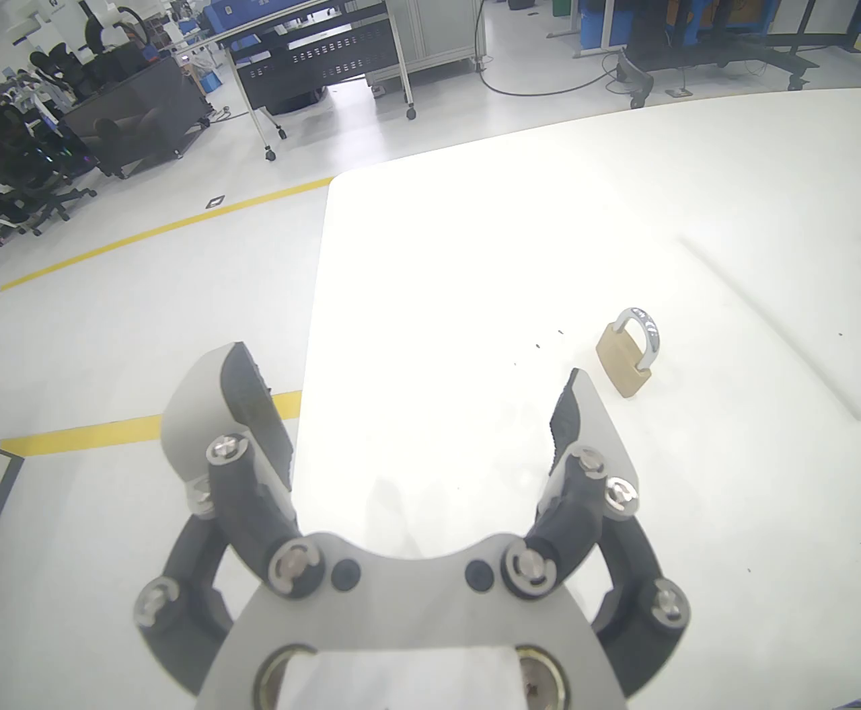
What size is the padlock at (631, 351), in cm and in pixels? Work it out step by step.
Real span ≈ 4.3 cm
Edges: (606, 326), (651, 371)
Apparent span = √((651 - 606)² + (371 - 326)²) = 64 px
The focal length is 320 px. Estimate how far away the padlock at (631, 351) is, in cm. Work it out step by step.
Distance from the camera = focal length × real span / apparent span = 320 × 4.3 / 64 = 21.5 cm
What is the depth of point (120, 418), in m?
1.282
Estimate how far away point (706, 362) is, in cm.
22.7
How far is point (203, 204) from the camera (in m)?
2.271
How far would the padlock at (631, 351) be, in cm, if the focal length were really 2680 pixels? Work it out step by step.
Distance from the camera = focal length × real span / apparent span = 2680 × 4.3 / 64 = 180.1 cm
